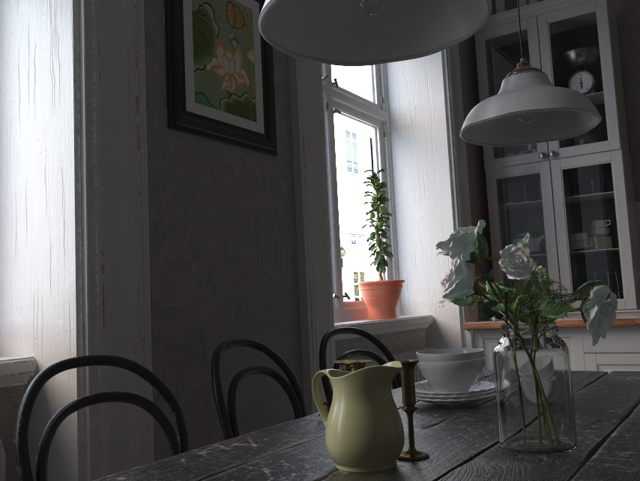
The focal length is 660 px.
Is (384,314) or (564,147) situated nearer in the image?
(384,314)

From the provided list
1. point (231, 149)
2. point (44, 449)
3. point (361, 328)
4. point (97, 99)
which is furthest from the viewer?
point (361, 328)

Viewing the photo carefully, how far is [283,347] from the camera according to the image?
2.34m

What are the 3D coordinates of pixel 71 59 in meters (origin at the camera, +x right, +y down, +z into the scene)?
(-0.64, -0.46, 1.71)

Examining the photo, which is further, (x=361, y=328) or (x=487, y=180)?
(x=487, y=180)

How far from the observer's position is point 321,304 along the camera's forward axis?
2517 millimetres

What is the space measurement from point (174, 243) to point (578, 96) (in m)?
1.18

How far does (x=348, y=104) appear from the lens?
366cm

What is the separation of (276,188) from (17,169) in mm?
879

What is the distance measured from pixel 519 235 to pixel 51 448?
10.0 feet

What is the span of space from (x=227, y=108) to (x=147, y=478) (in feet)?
4.45

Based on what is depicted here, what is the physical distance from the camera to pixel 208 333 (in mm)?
2033

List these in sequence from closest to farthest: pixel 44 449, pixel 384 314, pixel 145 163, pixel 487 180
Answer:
pixel 44 449
pixel 145 163
pixel 384 314
pixel 487 180

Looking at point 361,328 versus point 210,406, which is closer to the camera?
point 210,406

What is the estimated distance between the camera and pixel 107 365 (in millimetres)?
1526

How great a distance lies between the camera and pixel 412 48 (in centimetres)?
124

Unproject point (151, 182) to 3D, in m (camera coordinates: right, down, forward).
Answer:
(-0.48, -0.16, 1.89)

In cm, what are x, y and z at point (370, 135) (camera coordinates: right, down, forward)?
(88, -183, 1153)

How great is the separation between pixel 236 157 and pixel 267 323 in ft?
1.88

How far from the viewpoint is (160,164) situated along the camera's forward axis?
193 centimetres

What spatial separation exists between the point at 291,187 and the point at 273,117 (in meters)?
0.27

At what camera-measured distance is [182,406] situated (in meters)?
1.92

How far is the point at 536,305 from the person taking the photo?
1194 mm
